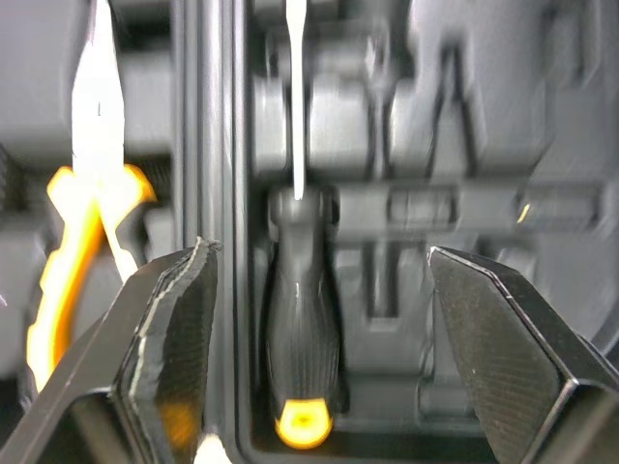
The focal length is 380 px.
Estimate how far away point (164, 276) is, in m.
0.07
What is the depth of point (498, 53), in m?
0.12
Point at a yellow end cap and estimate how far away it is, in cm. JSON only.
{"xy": [304, 425], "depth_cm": 13.1}
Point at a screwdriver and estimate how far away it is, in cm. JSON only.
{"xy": [302, 326], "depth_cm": 13.1}
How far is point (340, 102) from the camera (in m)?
0.13
